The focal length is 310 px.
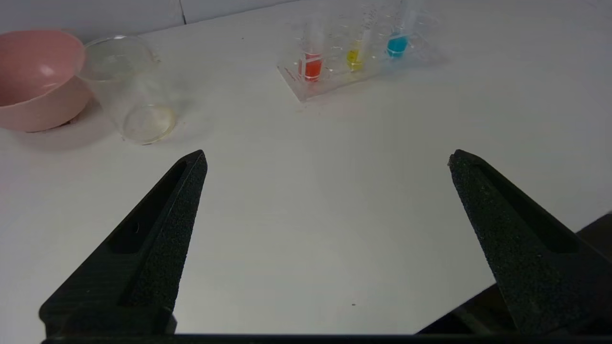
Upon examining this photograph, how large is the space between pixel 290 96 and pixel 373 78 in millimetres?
134

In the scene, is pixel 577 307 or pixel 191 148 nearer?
pixel 577 307

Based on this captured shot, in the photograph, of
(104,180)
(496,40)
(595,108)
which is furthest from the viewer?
(496,40)

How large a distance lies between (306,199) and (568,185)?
330 mm

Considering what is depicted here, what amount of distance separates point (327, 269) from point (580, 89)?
0.499 metres

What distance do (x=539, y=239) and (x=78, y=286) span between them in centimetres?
10.9

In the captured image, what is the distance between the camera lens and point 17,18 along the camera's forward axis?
434 mm

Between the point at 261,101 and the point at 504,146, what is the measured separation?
0.336 m

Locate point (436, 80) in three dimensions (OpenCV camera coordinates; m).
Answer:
(0.207, -0.137, 0.474)

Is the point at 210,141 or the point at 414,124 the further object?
the point at 414,124

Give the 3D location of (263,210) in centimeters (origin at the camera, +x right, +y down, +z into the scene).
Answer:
(-4.4, 4.6, 34.4)

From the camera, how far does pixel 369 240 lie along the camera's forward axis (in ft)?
1.086

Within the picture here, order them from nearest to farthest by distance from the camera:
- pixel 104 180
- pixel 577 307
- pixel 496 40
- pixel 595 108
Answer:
pixel 577 307 → pixel 104 180 → pixel 595 108 → pixel 496 40

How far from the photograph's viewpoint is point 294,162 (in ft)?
1.252

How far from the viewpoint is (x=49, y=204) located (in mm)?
338

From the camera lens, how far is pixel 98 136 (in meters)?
0.390

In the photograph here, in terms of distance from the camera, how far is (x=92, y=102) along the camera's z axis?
42.1cm

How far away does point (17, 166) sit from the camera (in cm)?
36.2

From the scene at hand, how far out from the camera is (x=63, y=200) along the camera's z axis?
34.1cm

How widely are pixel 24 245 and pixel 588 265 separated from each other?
16.93 inches

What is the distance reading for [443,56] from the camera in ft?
1.661

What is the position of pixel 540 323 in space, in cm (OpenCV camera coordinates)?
(5.6, 3.6, 7.2)
